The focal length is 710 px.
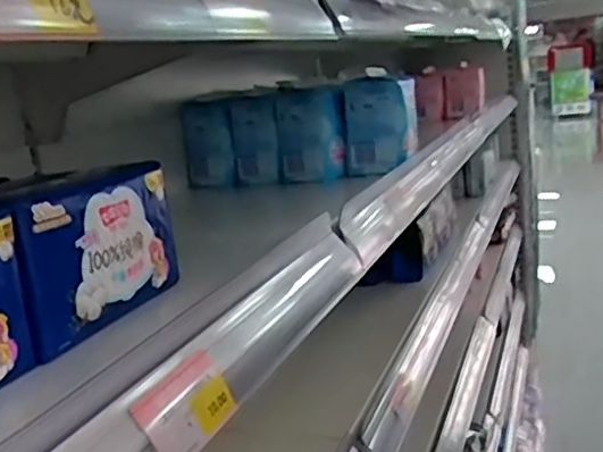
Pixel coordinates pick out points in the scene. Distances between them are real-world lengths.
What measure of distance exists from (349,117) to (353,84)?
0.05 m

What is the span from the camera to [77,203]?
37.8 cm

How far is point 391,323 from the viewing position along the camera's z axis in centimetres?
121.4

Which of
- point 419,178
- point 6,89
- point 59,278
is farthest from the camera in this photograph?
point 419,178

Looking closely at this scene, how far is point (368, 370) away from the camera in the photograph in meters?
1.27

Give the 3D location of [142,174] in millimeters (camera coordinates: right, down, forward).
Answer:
(-100, -33, 442)

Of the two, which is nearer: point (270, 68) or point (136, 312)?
point (136, 312)

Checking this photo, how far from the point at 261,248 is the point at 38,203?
17.69 inches

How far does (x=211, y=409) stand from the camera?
0.36 m

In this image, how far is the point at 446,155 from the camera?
1926 mm

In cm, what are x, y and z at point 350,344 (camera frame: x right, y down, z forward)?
(8.5, 20.7, 124.3)

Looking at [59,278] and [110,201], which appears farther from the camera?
[110,201]

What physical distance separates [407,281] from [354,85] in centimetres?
38.3

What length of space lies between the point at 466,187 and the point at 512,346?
951 millimetres

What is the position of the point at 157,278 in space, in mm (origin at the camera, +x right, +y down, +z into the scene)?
(-92, 34, 447)

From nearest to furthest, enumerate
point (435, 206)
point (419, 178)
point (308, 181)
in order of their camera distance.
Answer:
point (308, 181), point (435, 206), point (419, 178)

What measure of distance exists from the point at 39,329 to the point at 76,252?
4.5cm

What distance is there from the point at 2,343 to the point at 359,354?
973mm

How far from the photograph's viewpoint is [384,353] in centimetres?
124.4

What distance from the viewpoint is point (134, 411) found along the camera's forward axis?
318 mm

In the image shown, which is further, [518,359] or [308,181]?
[518,359]

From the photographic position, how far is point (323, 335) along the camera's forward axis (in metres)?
1.24

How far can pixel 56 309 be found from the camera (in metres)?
0.36
